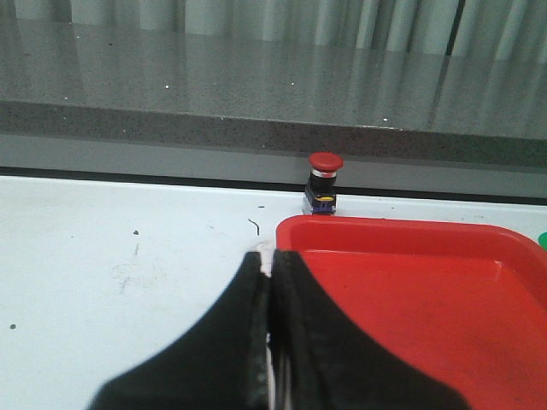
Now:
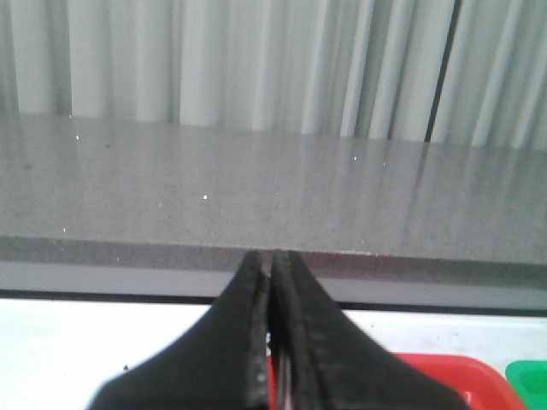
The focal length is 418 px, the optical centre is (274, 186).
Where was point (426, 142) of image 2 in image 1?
[448, 55]
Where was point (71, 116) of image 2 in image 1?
[71, 23]
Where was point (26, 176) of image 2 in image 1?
[24, 60]
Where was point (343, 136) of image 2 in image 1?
[359, 48]
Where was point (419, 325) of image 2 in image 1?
[442, 206]
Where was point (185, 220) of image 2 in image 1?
[195, 98]
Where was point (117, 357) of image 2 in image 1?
[127, 222]
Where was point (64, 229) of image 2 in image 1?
[65, 98]
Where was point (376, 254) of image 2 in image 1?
[400, 129]
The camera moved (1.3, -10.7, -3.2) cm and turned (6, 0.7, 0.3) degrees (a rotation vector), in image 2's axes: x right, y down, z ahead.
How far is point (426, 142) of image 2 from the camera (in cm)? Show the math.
Same point in image 1: (448, 55)
Lens distortion: small
Without the rotation = (448, 55) rotated by (-6, -0.7, -0.3) degrees = (437, 101)
Shift in y = 101 − 142 = -41 px
Pixels from centre = 101 − 186 = -85 px
Depth = (focal length × move down − pixels from centre × move ahead) / shift = (418 × (-10.7) − (-85) × (-3.2)) / (-41) = (-4472.6 − 272) / (-41) = -4744.6 / (-41) = 115.7 cm
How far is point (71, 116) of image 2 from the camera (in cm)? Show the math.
Same point in image 1: (71, 23)
Lens distortion: small
Without the rotation = (71, 23) rotated by (-6, -0.7, -0.3) degrees = (71, 72)
Shift in y = 72 − 116 = -44 px
Pixels from centre = 72 − 186 = -114 px
Depth = (focal length × move down − pixels from centre × move ahead) / shift = (418 × (-10.7) − (-114) × (-3.2)) / (-44) = (-4472.6 − 364.8) / (-44) = -4837.4 / (-44) = 109.9 cm
